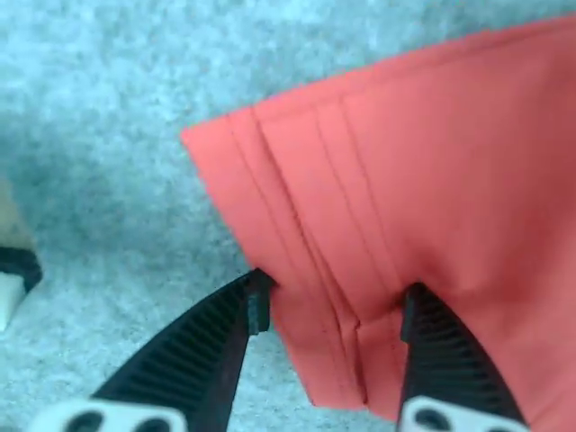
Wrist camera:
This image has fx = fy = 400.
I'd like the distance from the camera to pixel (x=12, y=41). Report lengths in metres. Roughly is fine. Its depth is about 0.09m.
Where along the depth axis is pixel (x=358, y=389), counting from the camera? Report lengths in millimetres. Close to 140mm.
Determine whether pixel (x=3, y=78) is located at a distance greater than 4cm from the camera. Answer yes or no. yes
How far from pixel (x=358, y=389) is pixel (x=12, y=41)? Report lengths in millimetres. They're about 138mm apart.
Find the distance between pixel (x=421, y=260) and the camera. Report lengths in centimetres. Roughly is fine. Pixel (x=421, y=260) sits about 11cm away.
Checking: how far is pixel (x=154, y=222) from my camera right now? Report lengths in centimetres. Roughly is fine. Roughly 11cm from the viewpoint.
